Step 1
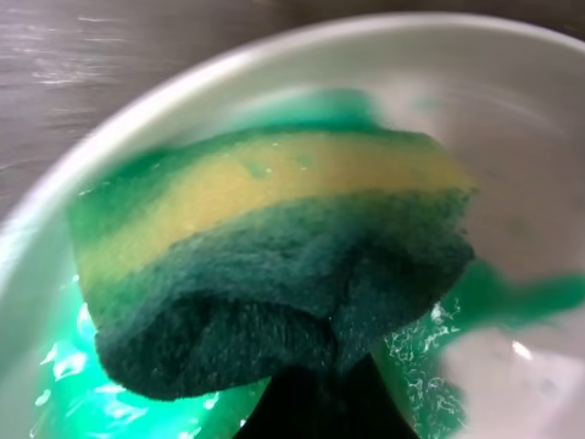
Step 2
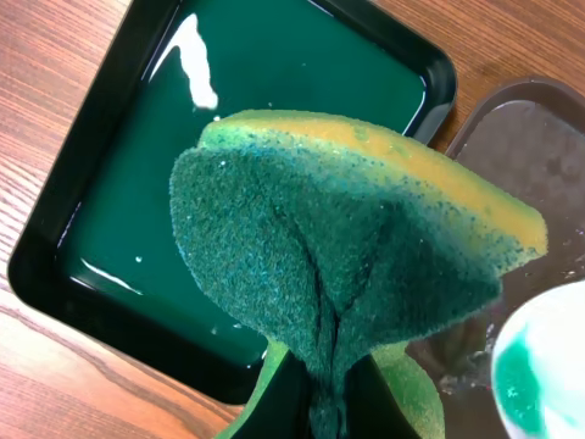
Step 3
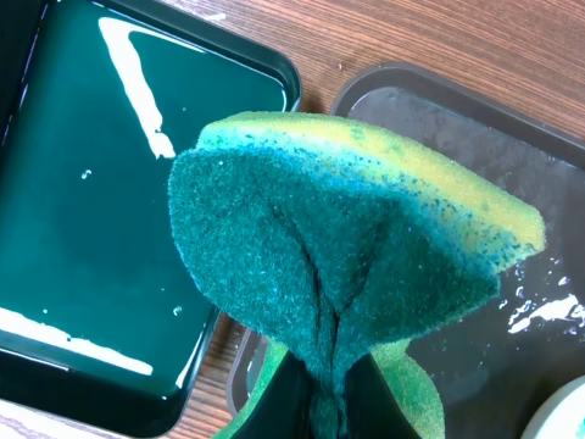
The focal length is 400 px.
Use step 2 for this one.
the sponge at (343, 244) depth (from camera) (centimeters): 8
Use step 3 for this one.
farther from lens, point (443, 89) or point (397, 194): point (443, 89)
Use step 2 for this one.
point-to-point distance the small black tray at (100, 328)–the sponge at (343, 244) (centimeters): 25
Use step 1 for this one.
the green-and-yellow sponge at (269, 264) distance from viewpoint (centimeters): 8
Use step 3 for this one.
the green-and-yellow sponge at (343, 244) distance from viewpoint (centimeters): 7
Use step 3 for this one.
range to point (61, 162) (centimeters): 29
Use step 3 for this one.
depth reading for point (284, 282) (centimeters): 8
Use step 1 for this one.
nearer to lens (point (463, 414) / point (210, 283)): point (210, 283)
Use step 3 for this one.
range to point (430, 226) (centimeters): 6
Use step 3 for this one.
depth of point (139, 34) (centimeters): 28
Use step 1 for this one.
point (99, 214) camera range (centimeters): 9
